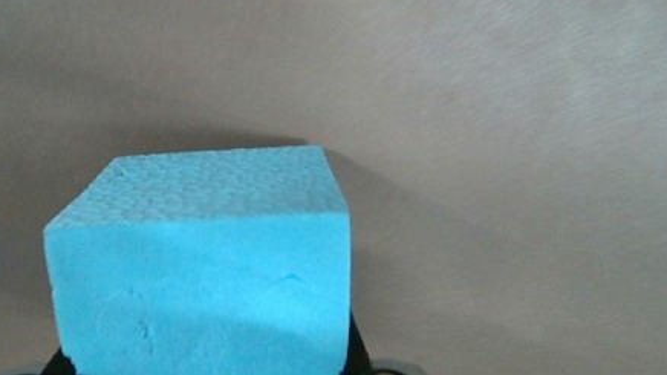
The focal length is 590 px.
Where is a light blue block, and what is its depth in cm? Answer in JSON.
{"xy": [199, 267], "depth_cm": 11.5}
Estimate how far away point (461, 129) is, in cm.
16.9
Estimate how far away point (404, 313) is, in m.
0.179
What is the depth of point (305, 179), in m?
0.137
